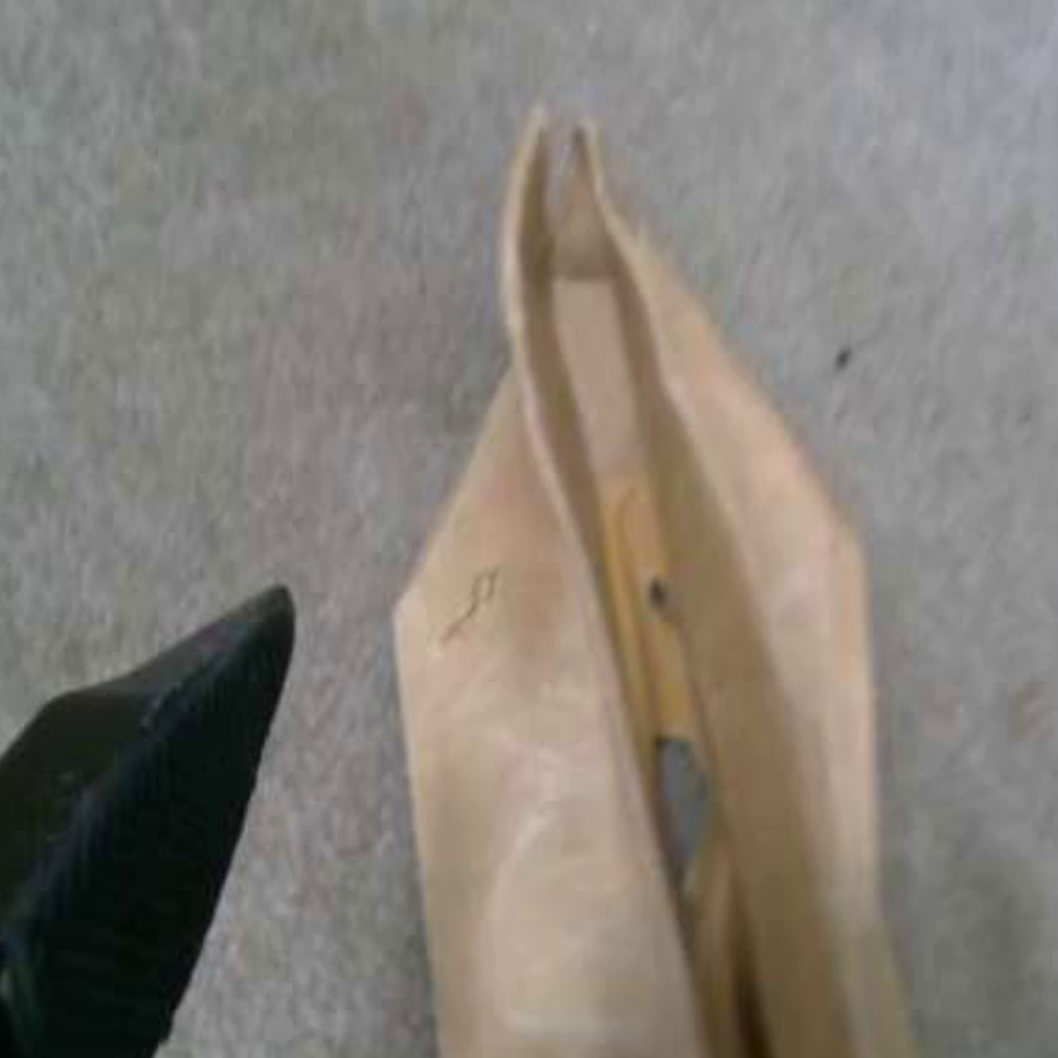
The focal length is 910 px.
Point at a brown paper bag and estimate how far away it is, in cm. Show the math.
Pixel: (634, 649)
Edge pixels: (401, 686), (868, 635)
Span in the image = sqrt((868 - 401)^2 + (686 - 635)^2) = 470 px
Actual span: about 11.6 cm
Depth = focal length * actual span / span in the image = 910 * 11.6 / 470 = 22.5 cm
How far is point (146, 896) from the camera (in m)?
0.086
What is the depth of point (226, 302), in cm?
21.6
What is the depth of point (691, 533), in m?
0.213
